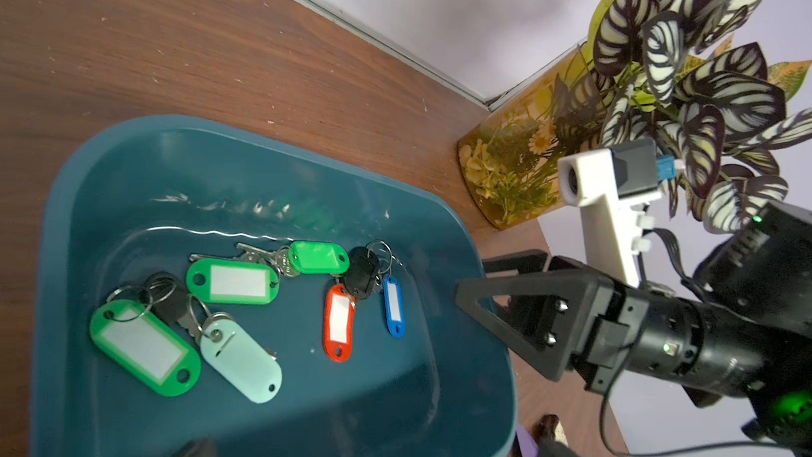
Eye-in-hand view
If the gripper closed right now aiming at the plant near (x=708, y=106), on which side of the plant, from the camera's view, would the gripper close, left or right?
Left.

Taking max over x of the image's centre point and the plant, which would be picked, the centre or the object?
The object.

